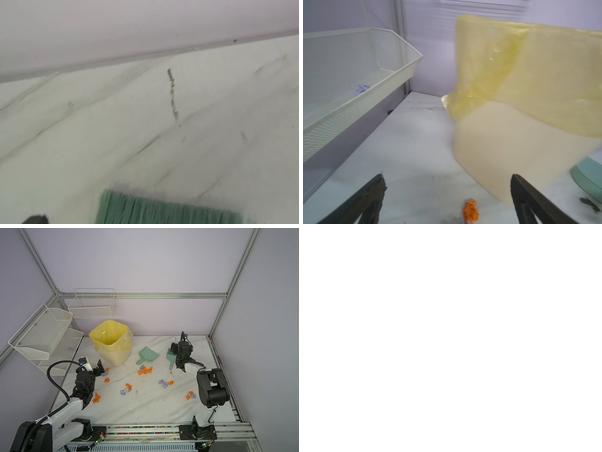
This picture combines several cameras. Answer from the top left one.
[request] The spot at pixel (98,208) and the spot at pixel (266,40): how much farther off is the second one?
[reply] Looks like 3.2 inches.
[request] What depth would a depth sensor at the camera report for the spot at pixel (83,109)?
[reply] I'd say 13.1 inches.
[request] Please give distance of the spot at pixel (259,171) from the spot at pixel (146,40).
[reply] Approximately 8.1 inches.
